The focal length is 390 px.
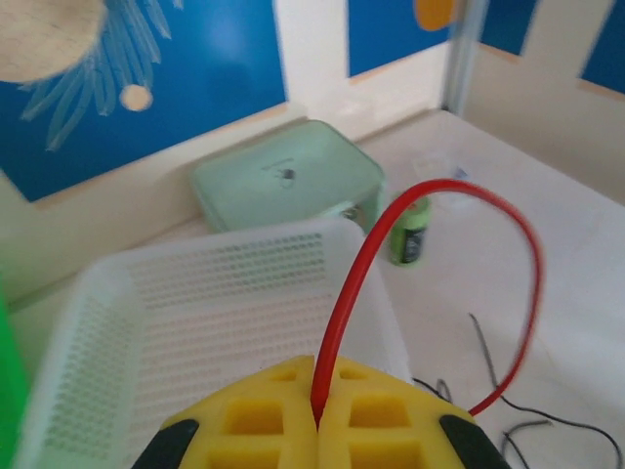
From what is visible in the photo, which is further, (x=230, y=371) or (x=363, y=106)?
(x=363, y=106)

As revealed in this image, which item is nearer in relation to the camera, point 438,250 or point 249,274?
point 249,274

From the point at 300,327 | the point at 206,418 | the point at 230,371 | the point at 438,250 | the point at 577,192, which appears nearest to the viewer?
the point at 206,418

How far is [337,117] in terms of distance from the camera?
28.86 inches

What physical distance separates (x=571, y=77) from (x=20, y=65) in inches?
31.49

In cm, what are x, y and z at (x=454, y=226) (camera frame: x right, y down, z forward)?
(22.1, -1.2, 59.8)

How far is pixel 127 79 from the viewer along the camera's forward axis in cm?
49.9

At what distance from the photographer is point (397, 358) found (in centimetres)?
35.6

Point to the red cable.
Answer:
(439, 186)

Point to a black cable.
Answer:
(488, 362)

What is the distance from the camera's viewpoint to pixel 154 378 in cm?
46.3

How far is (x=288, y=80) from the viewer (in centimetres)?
62.8

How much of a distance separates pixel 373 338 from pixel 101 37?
1.550ft

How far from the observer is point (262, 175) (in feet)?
1.91

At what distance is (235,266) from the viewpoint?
0.50m

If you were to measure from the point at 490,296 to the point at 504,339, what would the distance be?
0.06m

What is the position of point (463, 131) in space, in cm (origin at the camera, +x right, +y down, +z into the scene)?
(30.2, -20.6, 77.0)

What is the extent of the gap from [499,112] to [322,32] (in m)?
0.42

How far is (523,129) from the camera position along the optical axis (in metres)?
0.76
